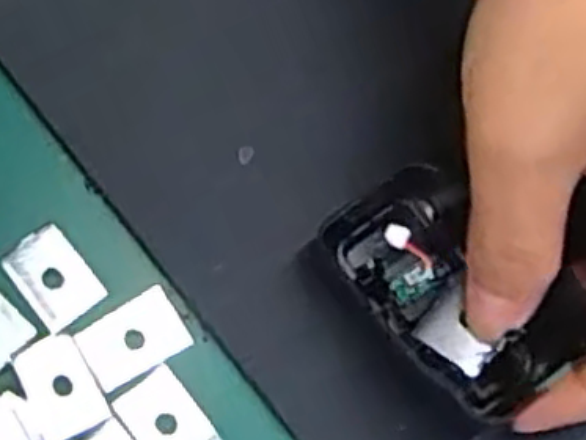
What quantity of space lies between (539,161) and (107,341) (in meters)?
0.123

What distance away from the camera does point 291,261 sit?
282mm

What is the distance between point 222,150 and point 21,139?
6.1 cm

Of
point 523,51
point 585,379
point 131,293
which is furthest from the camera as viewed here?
point 131,293

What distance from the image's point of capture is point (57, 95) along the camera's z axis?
0.281m

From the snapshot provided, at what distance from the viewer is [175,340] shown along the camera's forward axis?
27.1cm

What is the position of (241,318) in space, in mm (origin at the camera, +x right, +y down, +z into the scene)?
(-15, 28, 277)

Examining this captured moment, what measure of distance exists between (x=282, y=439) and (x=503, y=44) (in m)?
0.121

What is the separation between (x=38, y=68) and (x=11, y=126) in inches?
0.77

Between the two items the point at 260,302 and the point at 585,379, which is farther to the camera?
the point at 260,302

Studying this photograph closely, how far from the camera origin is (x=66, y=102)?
28.1 centimetres

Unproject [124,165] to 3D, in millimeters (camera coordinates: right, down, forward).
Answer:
(-49, -16, 280)

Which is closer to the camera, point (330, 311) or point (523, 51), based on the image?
point (523, 51)

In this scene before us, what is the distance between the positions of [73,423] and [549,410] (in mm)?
124

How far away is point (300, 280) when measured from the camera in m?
0.281

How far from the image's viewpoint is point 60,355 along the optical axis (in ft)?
0.865

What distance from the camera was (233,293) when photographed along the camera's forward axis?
0.277 meters

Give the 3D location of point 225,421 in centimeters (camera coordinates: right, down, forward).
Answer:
(-1.9, 5.7, 27.2)

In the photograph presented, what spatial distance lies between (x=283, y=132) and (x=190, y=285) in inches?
2.12

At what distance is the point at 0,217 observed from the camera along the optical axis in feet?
0.894

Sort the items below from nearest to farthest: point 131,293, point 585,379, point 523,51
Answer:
point 523,51, point 585,379, point 131,293

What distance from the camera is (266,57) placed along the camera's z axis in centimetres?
29.5

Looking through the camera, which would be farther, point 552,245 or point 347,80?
point 347,80
